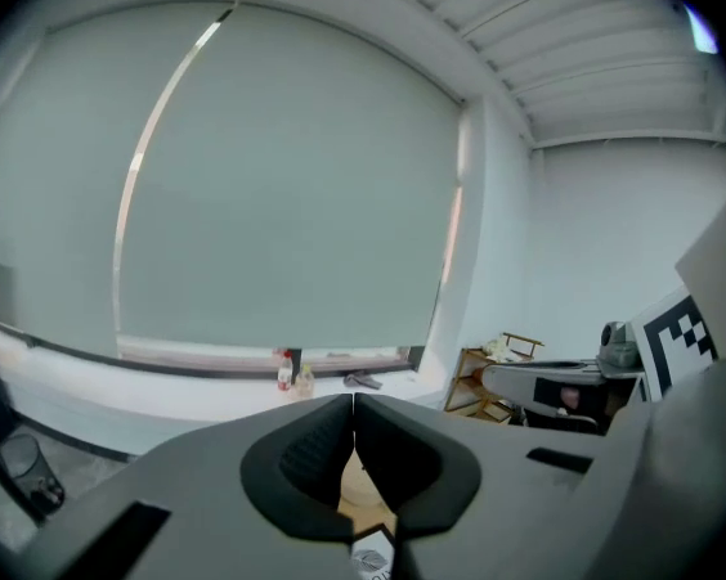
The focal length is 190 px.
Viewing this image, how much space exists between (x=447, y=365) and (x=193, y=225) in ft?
5.822

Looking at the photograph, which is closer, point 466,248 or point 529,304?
point 466,248

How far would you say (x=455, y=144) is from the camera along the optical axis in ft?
4.403

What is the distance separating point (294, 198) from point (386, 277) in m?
0.695

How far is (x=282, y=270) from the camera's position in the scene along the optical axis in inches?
35.71

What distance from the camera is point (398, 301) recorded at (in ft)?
4.239

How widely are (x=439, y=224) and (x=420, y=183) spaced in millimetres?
333

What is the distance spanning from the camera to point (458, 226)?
4.570 ft

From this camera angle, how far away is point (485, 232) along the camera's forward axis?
50.15 inches

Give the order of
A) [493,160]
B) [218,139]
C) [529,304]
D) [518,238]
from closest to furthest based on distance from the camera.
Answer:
[218,139] → [493,160] → [518,238] → [529,304]

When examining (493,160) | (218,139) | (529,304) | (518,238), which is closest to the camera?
(218,139)

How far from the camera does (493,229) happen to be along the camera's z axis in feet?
4.356

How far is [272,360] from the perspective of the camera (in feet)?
3.732

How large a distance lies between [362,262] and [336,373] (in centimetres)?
78.4

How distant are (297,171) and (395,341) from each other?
1207mm

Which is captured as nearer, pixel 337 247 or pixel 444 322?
pixel 337 247

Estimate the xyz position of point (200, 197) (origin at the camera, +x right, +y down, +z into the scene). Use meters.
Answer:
(-0.717, -0.424, 0.667)

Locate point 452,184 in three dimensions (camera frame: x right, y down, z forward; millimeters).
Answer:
(710, -843, 1381)

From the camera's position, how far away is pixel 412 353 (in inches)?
65.14

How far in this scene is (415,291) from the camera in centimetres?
134.9

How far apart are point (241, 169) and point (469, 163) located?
159.1 cm

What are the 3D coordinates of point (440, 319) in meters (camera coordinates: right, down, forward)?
(0.611, 0.228, 1.457)
